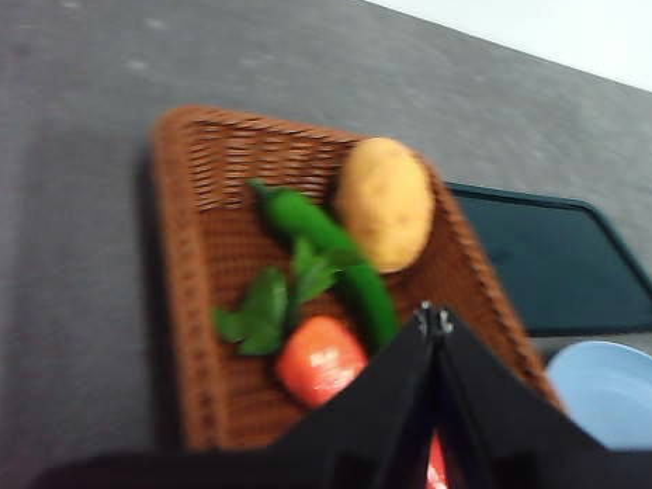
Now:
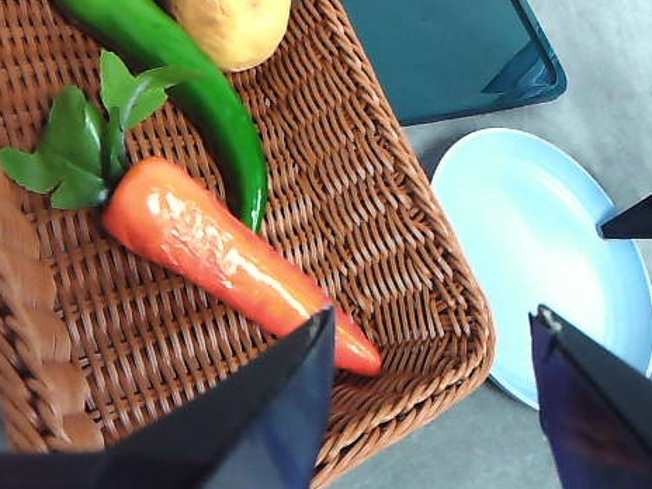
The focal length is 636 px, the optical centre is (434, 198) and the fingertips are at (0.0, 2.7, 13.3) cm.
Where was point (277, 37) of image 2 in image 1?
[418, 246]
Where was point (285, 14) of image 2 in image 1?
[425, 231]
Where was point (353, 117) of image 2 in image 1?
[475, 307]
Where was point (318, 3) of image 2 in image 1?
[450, 224]
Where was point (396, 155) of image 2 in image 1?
[511, 337]
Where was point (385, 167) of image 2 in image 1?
[502, 348]
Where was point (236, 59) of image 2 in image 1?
[386, 261]
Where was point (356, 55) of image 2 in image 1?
[478, 260]
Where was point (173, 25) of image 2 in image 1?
[342, 234]
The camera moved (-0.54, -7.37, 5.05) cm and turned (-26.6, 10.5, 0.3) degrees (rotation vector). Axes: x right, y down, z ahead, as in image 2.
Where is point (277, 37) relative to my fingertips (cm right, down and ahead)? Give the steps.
In image 1: (418, 246)
Lens distortion: small
Without the rotation = (418, 246) rotated by (26.6, -10.5, -0.3) degrees = (291, -66)
Disparity in y = -66 - 37 = -103 px
Pixels from centre = -66 - 198 = -264 px
Depth = (focal length * move down - pixels from centre * move ahead) / disparity = (636 * (-7.37) - (-264) * 5.05) / (-103) = (-4687.32 - (-1333.2)) / (-103) = -3354.12 / (-103) = 32.6 cm
Right of the camera = (x - centre x) * depth / focal length = (277 - 434) * 32.6 / 636 = -8.0 cm
Down from the camera = (y - centre y) * depth / focal length = (37 - 198) * 32.6 / 636 = -8.3 cm
From the fingertips = (right, down, depth) - fingertips = (-8.0, -8.3, 32.6) - (0.0, 2.7, 13.3) = (-8.0, -11.0, 19.3) cm
Between the fingers? no
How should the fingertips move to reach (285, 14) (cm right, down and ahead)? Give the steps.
In image 1: (425, 231)
Lens distortion: small
Without the rotation = (425, 231) rotated by (26.6, -10.5, -0.3) degrees = (298, -83)
Disparity in y = -83 - 14 = -97 px
Pixels from centre = -83 - 198 = -281 px
Depth = (focal length * move down - pixels from centre * move ahead) / disparity = (636 * (-7.37) - (-281) * 5.05) / (-97) = (-4687.32 - (-1419.05)) / (-97) = -3268.27 / (-97) = 33.7 cm
Right of the camera = (x - centre x) * depth / focal length = (285 - 434) * 33.7 / 636 = -7.9 cm
Down from the camera = (y - centre y) * depth / focal length = (14 - 198) * 33.7 / 636 = -9.7 cm
From the fingertips = (right, down, depth) - fingertips = (-7.9, -9.7, 33.7) - (0.0, 2.7, 13.3) = (-7.9, -12.4, 20.4) cm
Between the fingers? no
